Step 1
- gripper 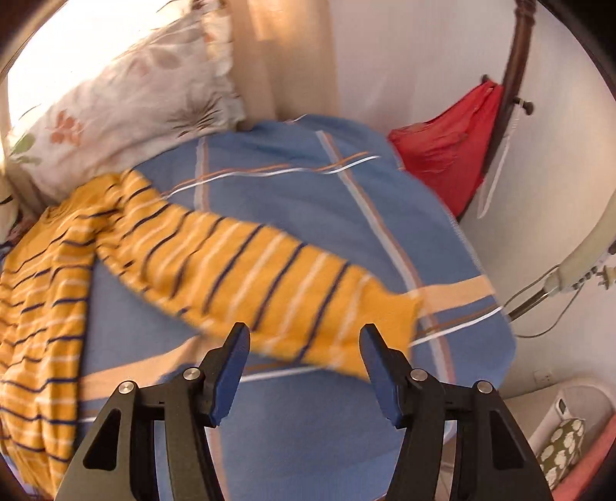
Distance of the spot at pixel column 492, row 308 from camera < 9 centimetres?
no
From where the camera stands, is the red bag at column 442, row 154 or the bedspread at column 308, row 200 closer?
bedspread
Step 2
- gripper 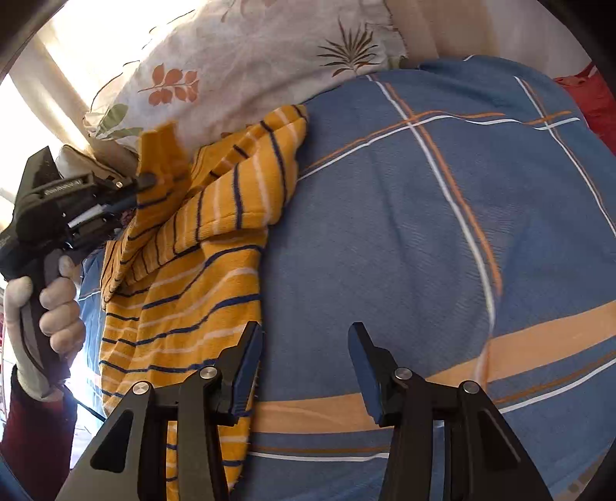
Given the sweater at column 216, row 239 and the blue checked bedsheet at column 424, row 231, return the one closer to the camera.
blue checked bedsheet
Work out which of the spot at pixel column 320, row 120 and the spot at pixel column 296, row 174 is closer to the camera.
spot at pixel column 296, row 174
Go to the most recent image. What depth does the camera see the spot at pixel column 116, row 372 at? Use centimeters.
21.0
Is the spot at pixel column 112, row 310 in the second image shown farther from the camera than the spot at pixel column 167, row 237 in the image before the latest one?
yes
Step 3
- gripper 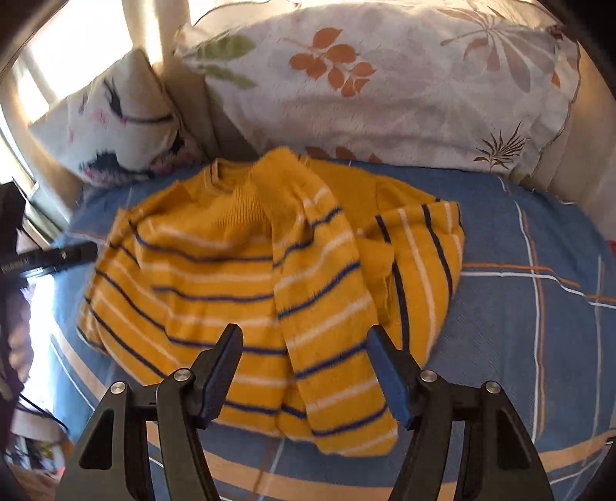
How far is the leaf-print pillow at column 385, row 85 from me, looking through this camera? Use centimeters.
18.0
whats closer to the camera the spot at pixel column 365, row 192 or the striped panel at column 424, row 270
striped panel at column 424, row 270
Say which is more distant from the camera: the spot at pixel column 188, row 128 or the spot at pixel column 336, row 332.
spot at pixel column 188, row 128
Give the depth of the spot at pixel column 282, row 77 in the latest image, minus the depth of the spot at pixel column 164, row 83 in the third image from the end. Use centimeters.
-3.8
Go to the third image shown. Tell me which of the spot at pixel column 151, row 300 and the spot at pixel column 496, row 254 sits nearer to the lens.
spot at pixel column 496, row 254
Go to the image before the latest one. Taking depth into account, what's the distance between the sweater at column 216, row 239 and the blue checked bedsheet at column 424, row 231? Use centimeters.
16.7
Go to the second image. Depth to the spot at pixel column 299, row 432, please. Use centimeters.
13.3
